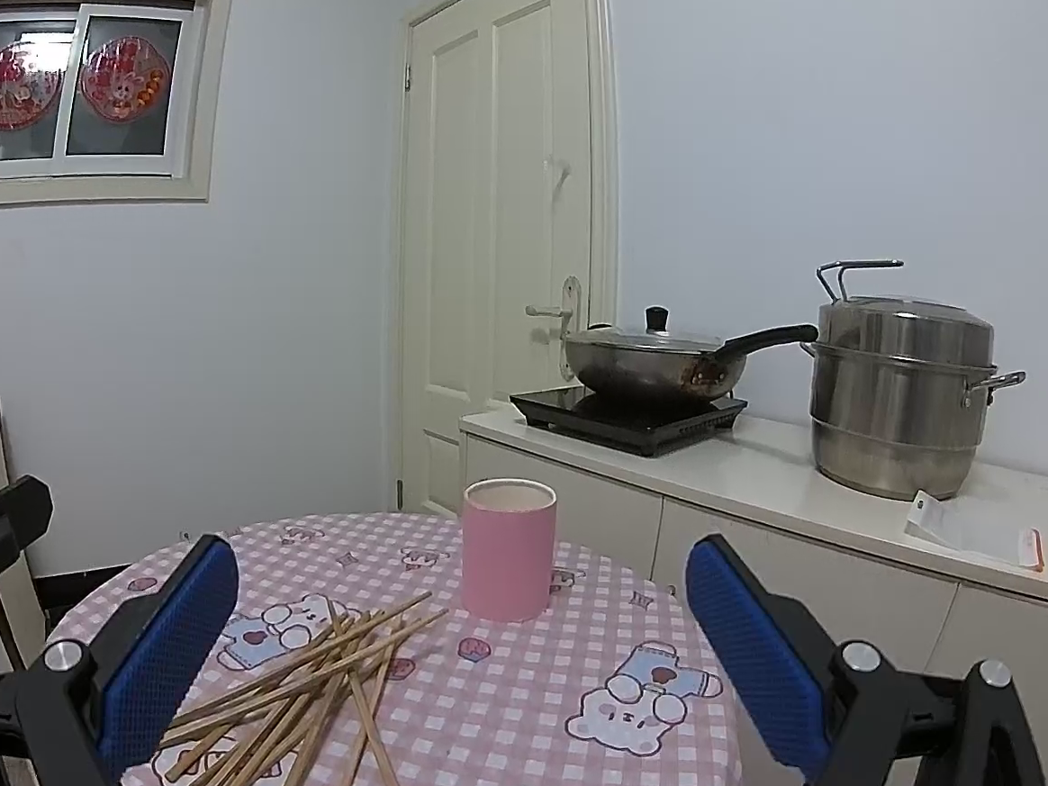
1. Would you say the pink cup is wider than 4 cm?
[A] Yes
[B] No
A
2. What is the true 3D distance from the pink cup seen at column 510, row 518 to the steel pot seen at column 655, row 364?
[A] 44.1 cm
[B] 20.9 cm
A
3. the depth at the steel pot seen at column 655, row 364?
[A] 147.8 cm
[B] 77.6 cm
B
